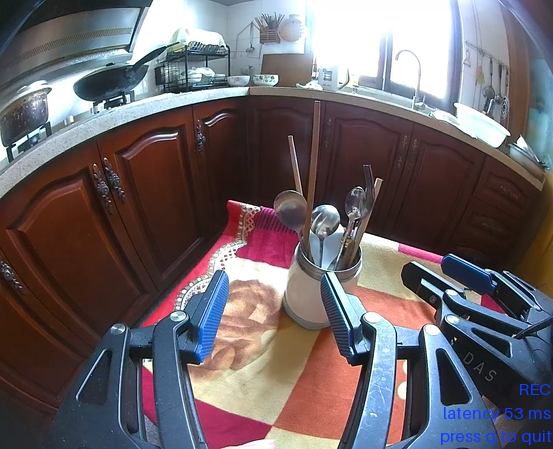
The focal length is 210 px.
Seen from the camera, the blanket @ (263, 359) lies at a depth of 255 mm.
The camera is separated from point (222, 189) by 1055 mm.
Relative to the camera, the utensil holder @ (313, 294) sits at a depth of 252 mm.
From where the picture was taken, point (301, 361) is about 254 mm away.
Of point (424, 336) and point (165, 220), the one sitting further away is point (165, 220).
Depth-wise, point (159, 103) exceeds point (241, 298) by 178 mm.
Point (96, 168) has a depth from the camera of 420 mm.
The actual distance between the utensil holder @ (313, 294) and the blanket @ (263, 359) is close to 120 mm.
